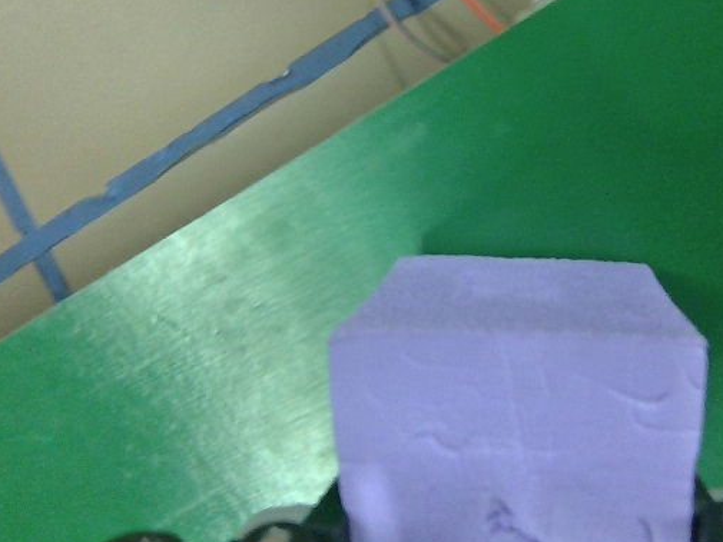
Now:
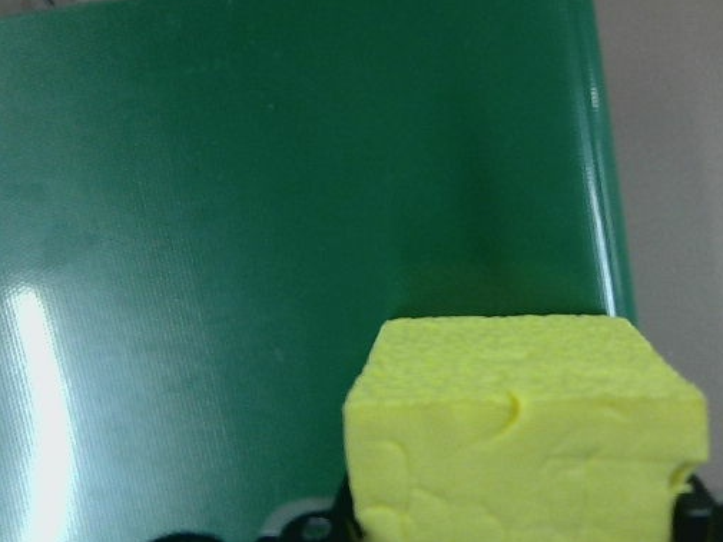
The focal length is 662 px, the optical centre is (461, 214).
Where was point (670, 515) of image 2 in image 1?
on the gripper
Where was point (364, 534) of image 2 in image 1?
on the gripper
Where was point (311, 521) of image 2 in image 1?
on the gripper
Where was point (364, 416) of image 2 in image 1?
moved
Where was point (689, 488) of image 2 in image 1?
on the gripper
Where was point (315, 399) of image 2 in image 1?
out of view
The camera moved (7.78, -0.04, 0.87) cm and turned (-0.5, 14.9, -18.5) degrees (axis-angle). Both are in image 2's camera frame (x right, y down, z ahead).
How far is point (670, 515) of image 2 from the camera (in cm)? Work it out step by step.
Match in image 1: it moves with the camera, so can't triangulate
Depth ≈ 11.1 cm
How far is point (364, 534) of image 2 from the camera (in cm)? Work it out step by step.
Match in image 1: it moves with the camera, so can't triangulate
Depth ≈ 10.9 cm
